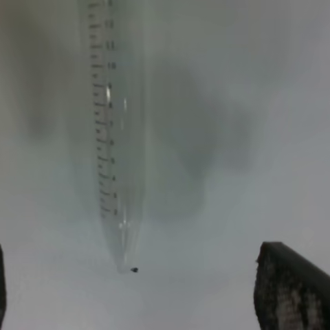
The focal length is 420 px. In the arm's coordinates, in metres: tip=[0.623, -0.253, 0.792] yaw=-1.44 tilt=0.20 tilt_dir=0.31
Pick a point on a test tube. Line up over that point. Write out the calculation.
Test tube: pixel (115, 138)
Going straight down, the gripper lands at: (123, 214)
Error right in the picture ~ -0.004 m
Error up in the picture ~ 0.032 m
Picture right, in the arm's axes = (cos(yaw), sin(yaw)) = (cos(-1.44), sin(-1.44)) = (0.130, -0.991)
Picture up, in the arm's axes = (-sin(yaw), cos(yaw)) = (0.991, 0.130)
Move = error right * picture right + error up * picture up = -0.004 * (0.130, -0.991) + 0.032 * (0.991, 0.130) = (0.031, 0.008) m
Goal = tip + move = (0.623, -0.253) + (0.031, 0.008) = (0.654, -0.245) m
Distance to move = sqrt(0.031**2 + 0.008**2) = 0.032 m
Already lined up (within 0.02 m)? 0.032 >= 0.02, so no
